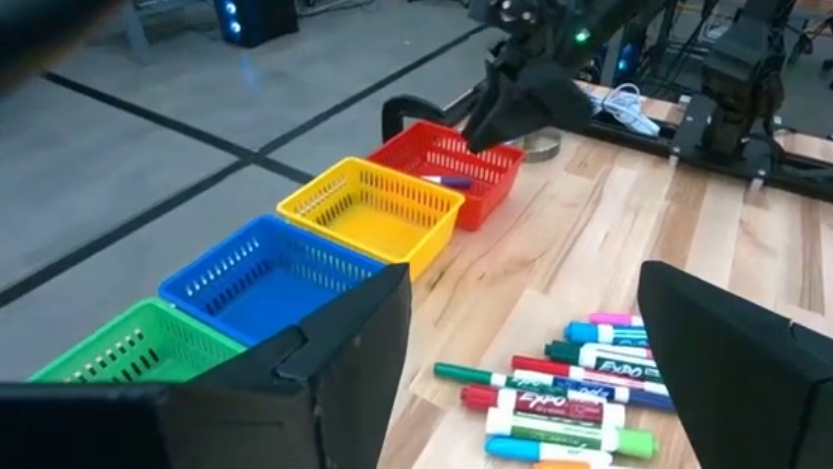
In the hand cam, gripper up or down to aim squarely at the pink marker seen at (605,318)?
Answer: down
I need to center on the pink marker seen at (605,318). Shift left or right?
Answer: right
How much further along its pointing direction must the tool tip go to reach the level of the pink marker seen at (605,318) (inches)? Just the number.
Answer: 10.9
